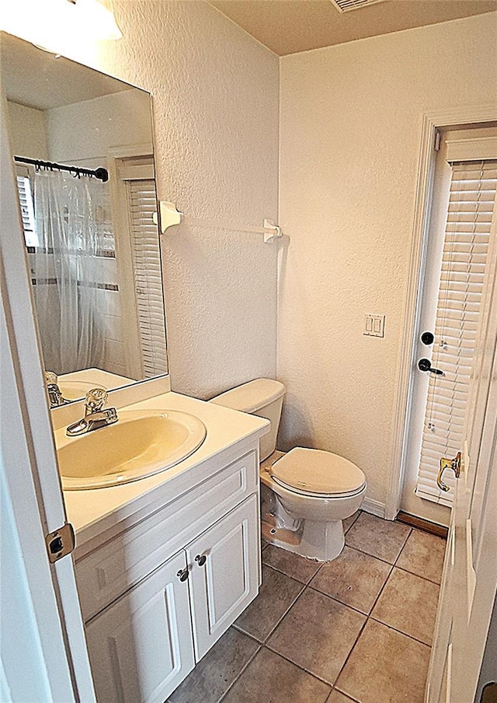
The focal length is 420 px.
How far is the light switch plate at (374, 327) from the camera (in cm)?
210.5
